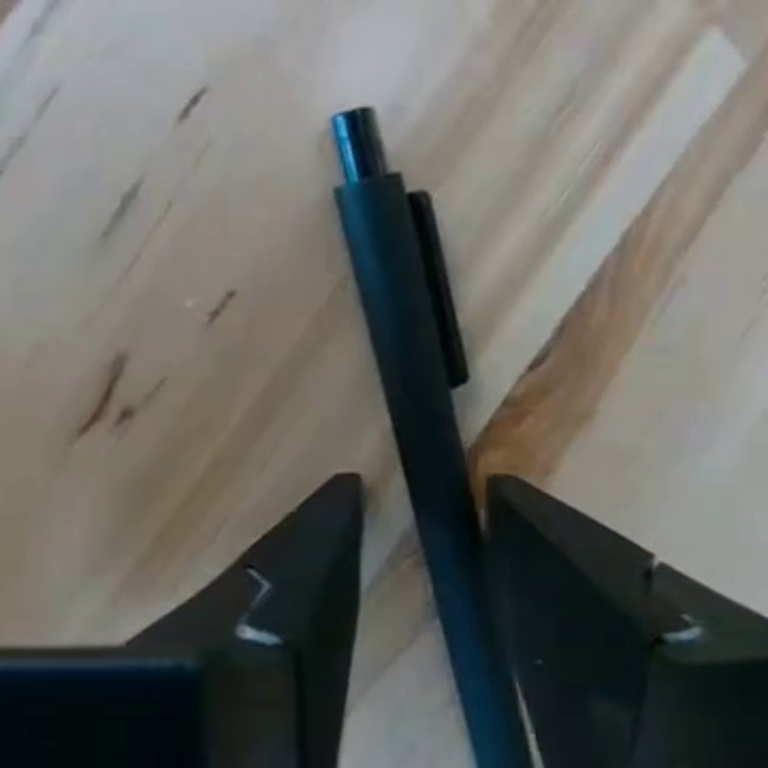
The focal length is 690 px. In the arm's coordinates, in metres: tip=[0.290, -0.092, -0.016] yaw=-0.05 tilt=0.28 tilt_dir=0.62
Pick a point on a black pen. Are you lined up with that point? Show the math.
Black pen: at (408, 385)
Where the gripper would land: (433, 510)
Offset right in the image ≈ -0.006 m
Offset up in the image ≈ 0.022 m
Image right, in the arm's axes = (cos(yaw), sin(yaw)) = (cos(-0.05), sin(-0.05)) = (0.999, -0.050)
Image up, in the arm's axes = (-sin(yaw), cos(yaw)) = (0.050, 0.999)
Move = offset right * image right + offset up * image up = -0.006 * (0.999, -0.050) + 0.022 * (0.050, 0.999) = (-0.005, 0.022) m
New position = tip + move = (0.290, -0.092) + (-0.005, 0.022) = (0.285, -0.070) m
Length of the move = sqrt((-0.005)^2 + 0.022^2) = 0.023 m
Lined up (within 0.02 m)? 0.023 >= 0.02, so no
